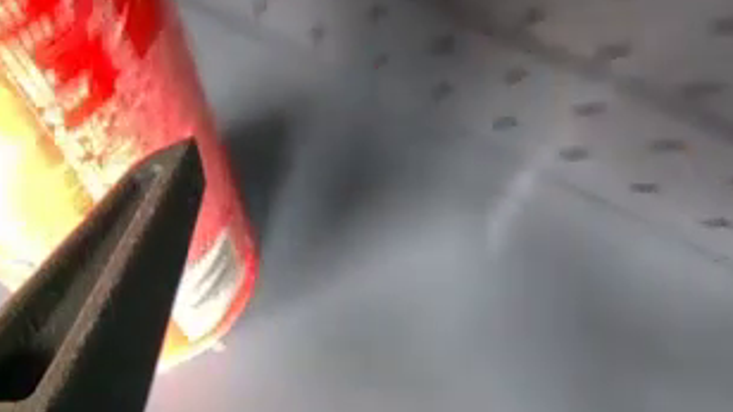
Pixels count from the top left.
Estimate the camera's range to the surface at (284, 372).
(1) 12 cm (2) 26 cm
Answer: 2
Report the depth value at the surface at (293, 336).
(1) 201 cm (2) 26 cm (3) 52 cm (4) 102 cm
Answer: 2
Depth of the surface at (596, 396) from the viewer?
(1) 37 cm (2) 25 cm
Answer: 2
